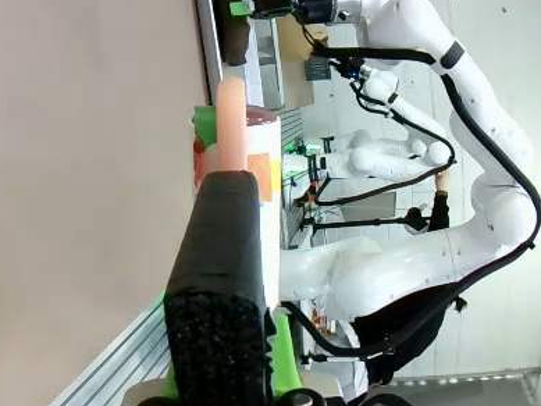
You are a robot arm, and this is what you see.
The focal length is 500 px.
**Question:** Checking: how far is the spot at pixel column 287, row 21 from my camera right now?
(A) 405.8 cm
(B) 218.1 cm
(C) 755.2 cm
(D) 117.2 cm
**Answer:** B

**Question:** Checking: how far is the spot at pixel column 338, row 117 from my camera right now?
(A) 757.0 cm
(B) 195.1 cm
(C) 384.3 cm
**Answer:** C

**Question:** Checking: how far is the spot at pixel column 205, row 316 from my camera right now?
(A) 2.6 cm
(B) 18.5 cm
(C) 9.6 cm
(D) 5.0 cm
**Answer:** C

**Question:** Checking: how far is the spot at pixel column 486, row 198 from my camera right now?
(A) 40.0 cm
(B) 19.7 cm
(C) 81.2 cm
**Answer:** C

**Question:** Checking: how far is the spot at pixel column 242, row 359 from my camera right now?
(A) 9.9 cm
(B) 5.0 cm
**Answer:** A

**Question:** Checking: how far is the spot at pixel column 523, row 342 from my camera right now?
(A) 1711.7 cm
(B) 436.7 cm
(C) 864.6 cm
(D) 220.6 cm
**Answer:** B

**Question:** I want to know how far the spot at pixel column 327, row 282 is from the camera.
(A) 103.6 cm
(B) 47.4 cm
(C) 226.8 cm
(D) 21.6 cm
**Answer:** A

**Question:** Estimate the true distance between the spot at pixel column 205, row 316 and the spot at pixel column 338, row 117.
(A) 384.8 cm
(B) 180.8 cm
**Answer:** A

